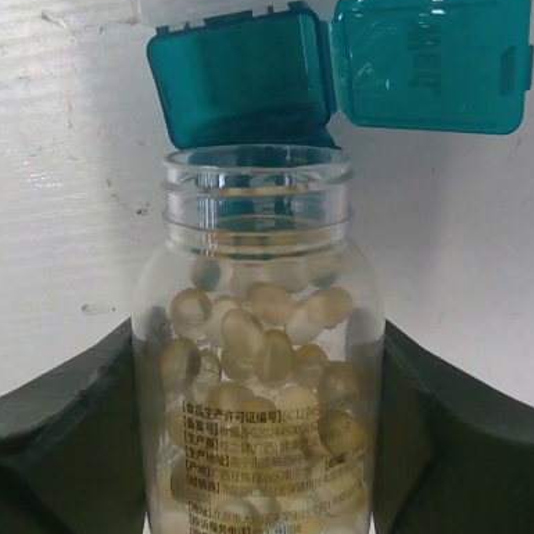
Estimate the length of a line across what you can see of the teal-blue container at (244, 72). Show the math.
Real size ≈ 7.7 cm
Edge pixels: (156, 79), (532, 56)
Size in pixels = √((532 - 156)² + (79 - 56)²) = 377 px
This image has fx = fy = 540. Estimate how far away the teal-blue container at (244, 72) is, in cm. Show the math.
Depth = focal length · real size / size in pixels = 540 · 7.7 / 377 = 11.0 cm
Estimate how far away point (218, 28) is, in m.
0.115
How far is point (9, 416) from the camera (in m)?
0.073
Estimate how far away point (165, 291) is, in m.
0.099
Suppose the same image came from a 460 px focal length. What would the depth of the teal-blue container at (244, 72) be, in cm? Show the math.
Depth = focal length · real size / size in pixels = 460 · 7.7 / 377 = 9.4 cm
